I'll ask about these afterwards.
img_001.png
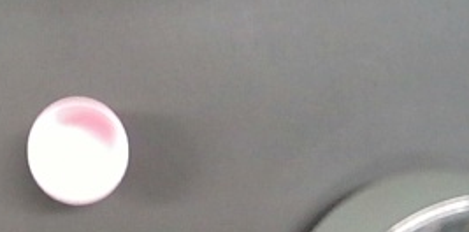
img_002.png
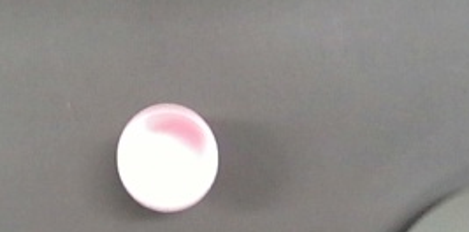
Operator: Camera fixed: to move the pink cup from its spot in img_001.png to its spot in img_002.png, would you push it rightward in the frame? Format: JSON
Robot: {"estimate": "yes"}
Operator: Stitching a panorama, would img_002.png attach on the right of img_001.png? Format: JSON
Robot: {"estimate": "no"}
